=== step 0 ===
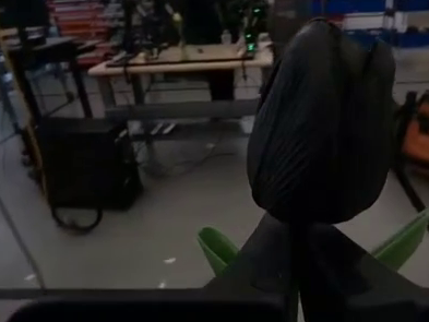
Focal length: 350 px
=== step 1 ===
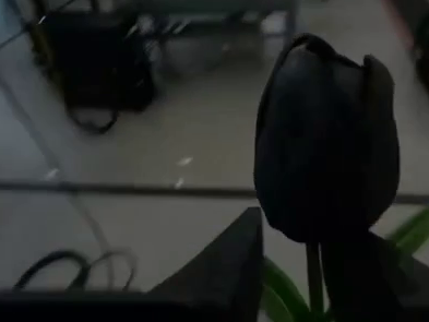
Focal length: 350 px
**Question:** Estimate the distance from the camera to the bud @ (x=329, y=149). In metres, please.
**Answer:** 0.08 m.

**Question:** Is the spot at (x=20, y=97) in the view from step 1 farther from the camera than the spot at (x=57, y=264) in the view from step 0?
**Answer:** Yep.

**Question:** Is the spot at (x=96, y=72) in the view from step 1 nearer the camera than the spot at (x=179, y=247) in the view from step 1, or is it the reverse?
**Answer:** The spot at (x=179, y=247) in the view from step 1.

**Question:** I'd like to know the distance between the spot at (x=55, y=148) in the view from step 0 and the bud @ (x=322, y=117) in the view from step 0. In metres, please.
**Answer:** 2.43 m.

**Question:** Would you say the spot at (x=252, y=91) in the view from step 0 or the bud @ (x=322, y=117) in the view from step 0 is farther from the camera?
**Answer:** The spot at (x=252, y=91) in the view from step 0.

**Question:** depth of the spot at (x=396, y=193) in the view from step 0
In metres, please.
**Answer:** 2.26 m.

